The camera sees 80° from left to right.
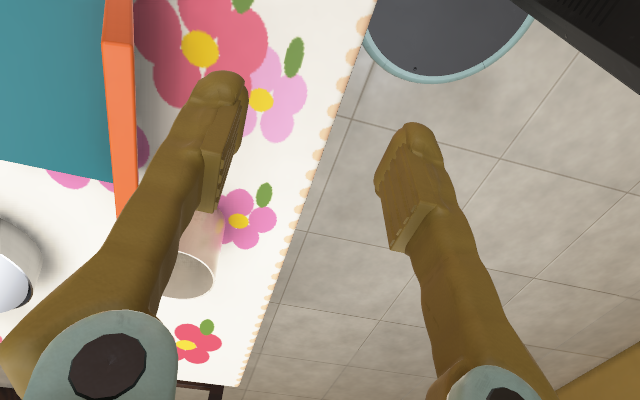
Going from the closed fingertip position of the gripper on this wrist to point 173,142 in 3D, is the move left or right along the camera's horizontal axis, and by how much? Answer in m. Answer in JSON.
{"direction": "left", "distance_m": 0.036}

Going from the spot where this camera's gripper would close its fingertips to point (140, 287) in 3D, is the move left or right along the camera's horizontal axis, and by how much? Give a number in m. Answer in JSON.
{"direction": "left", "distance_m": 0.030}

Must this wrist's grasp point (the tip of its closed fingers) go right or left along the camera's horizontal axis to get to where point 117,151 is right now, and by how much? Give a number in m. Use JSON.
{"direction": "left", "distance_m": 0.117}

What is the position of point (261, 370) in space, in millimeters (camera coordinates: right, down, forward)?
(-375, 1093, 2436)

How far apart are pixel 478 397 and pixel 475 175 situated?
1.428 meters

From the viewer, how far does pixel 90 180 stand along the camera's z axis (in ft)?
1.450

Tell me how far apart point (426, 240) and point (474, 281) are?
0.019 meters

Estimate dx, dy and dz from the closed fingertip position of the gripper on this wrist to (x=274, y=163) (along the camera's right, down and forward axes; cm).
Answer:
(-5.0, -1.9, 29.1)

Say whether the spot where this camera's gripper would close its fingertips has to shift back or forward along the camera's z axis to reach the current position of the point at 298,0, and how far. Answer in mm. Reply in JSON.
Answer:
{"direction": "forward", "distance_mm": 180}

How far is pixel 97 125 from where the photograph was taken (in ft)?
1.178

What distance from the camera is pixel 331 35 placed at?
0.333 meters

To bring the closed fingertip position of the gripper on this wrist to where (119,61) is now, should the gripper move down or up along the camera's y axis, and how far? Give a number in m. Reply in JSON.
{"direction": "up", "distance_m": 0.046}

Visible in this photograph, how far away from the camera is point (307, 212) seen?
1508 mm

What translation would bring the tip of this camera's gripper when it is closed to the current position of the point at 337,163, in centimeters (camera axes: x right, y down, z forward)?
(6.3, -10.8, 121.4)

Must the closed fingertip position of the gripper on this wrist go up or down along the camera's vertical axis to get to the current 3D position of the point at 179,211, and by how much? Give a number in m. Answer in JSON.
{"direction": "down", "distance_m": 0.024}

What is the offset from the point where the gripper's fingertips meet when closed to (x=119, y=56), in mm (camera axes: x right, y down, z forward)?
(-97, -48, 52)

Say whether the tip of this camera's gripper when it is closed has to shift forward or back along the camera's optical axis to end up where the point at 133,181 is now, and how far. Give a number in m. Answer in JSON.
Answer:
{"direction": "forward", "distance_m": 0.106}

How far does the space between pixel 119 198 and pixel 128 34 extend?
104 mm

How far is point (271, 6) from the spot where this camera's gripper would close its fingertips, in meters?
0.234

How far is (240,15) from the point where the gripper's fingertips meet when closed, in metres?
0.240
